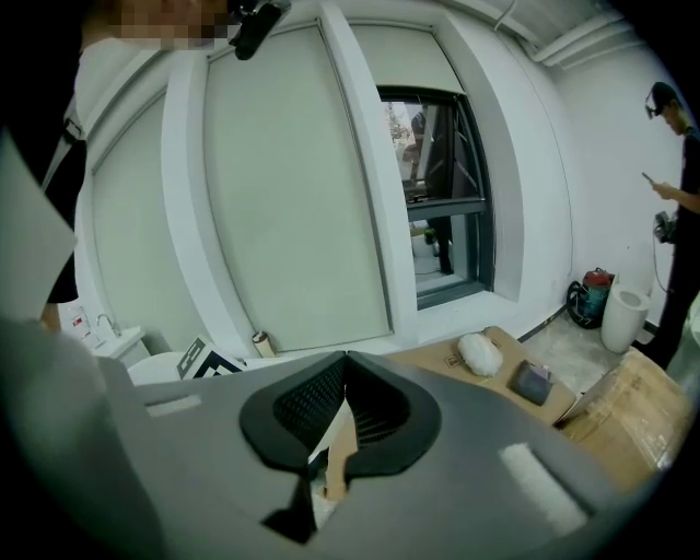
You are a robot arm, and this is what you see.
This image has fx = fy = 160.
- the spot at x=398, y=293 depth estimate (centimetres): 69.6
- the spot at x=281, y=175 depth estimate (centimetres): 70.3
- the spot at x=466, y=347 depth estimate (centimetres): 49.6
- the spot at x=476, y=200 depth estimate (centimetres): 88.7
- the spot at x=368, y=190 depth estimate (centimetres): 71.6
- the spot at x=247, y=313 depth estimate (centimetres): 86.5
